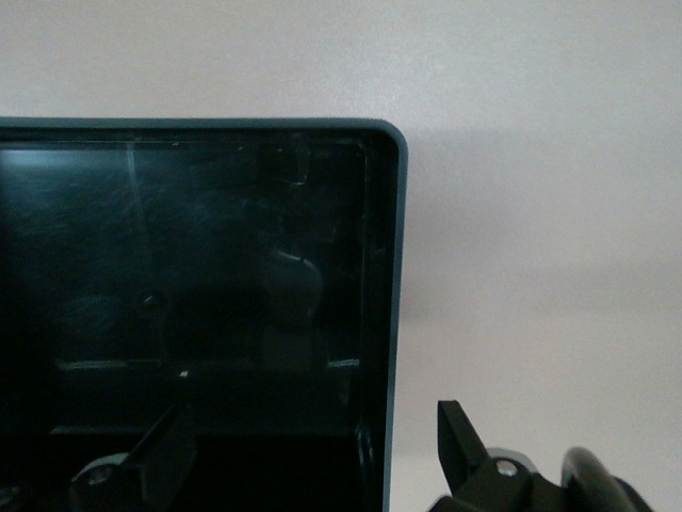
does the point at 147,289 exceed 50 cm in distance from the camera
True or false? False.
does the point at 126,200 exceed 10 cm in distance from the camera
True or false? True.
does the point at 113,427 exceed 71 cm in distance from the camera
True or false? False.
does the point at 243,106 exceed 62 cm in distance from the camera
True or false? False.
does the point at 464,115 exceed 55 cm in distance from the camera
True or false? False.
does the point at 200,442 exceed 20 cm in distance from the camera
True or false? True.
